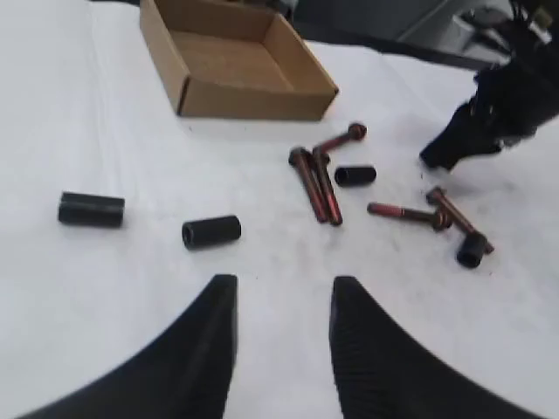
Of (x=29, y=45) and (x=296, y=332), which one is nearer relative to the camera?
(x=296, y=332)

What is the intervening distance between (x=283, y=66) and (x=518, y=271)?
12.07 inches

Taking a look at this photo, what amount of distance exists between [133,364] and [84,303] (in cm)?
16.7

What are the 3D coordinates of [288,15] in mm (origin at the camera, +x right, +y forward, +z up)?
(25, 1330, 539)

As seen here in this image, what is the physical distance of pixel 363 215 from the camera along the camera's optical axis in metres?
0.35

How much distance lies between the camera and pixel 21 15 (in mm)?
376

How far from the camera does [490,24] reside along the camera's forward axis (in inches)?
13.42

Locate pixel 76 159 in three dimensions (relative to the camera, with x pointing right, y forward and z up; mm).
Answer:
(-134, 285, 21)

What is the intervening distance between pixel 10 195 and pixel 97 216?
0.05m

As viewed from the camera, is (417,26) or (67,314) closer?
(67,314)

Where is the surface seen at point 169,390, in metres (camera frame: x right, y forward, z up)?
(-0.017, 0.067, -0.031)

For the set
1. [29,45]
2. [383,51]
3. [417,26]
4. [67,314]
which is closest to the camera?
[67,314]

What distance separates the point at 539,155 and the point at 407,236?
0.34 metres

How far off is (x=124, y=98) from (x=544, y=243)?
1.349ft

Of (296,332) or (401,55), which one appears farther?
(401,55)

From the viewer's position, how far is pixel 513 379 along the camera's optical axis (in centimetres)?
29.0

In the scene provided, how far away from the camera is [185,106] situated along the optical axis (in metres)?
0.35

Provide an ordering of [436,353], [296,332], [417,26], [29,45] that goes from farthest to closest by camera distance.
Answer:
[417,26] → [29,45] → [296,332] → [436,353]

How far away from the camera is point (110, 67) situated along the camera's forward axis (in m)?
0.37

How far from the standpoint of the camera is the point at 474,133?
0.38m

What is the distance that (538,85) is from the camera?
1.095 ft

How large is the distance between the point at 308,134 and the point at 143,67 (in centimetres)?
16.1

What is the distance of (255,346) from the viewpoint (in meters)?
0.24
